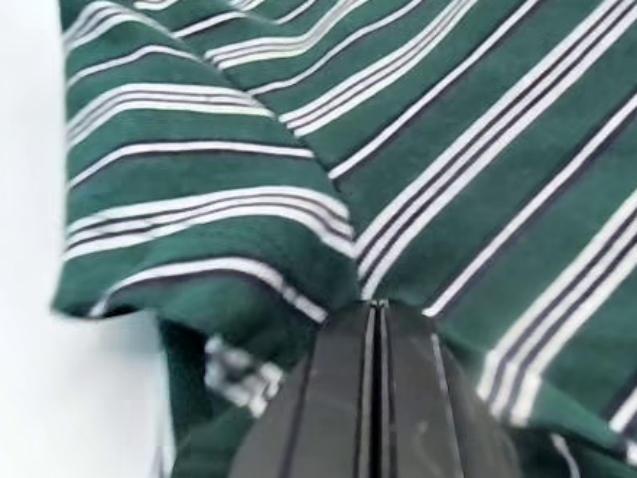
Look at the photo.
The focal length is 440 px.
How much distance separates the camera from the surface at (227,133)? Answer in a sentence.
Judging by eye, the surface at (227,133) is 0.114 m from the camera.
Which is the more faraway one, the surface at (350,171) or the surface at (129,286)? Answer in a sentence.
Between the surface at (350,171) and the surface at (129,286), the greater distance from the camera belongs to the surface at (350,171).
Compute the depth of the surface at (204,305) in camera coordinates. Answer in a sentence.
Judging by eye, the surface at (204,305) is 0.083 m from the camera.
